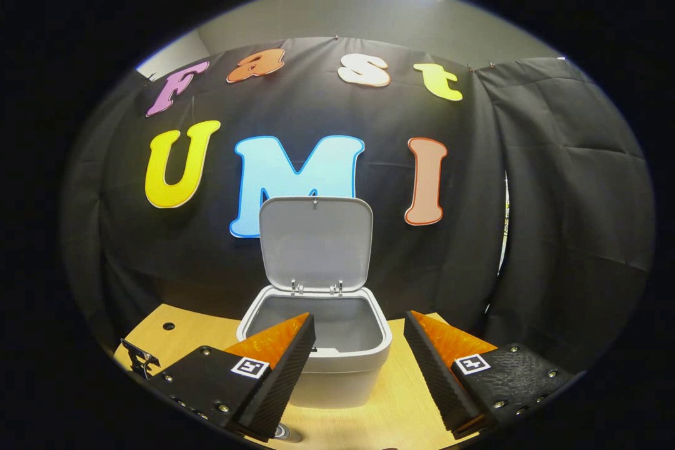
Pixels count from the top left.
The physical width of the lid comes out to 8 in.
